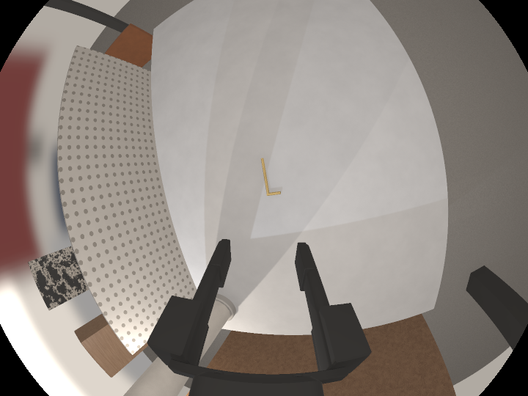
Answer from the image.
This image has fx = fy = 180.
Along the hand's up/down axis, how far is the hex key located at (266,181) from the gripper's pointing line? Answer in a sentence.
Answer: To bring the jaws onto the hex key located at (266,181) vertically in the wrist view, the gripper should travel 0.033 m up.
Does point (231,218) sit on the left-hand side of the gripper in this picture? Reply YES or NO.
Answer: YES
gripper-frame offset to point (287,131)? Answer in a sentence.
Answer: Relative to the jaws and in their own frame, point (287,131) is 0.041 m to the right, 0.127 m up and 0.188 m forward.
